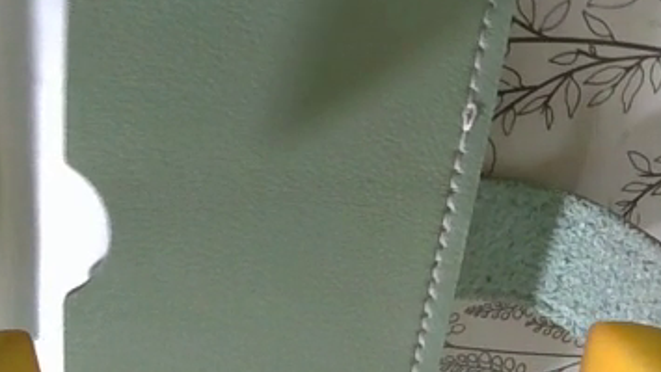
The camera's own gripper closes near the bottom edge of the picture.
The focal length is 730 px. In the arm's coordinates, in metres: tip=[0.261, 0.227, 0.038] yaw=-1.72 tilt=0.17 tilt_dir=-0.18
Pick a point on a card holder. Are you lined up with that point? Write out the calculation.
Card holder: pixel (261, 199)
Going straight down, the gripper lands at: (310, 298)
Error right in the image ≈ -0.006 m
Error up in the image ≈ 0.016 m
Image right, in the arm's axes = (cos(yaw), sin(yaw)) = (cos(-1.72), sin(-1.72)) = (-0.149, -0.989)
Image up, in the arm's axes = (-sin(yaw), cos(yaw)) = (0.989, -0.149)
Move = error right × image right + error up × image up = -0.006 × (-0.149, -0.989) + 0.016 × (0.989, -0.149) = (0.017, 0.004) m
New position = tip + move = (0.261, 0.227) + (0.017, 0.004) = (0.278, 0.231) m
Length of the move = √(0.017² + 0.004²) = 0.017 m
Lined up (within 0.02 m)? 0.017 < 0.02, so yes
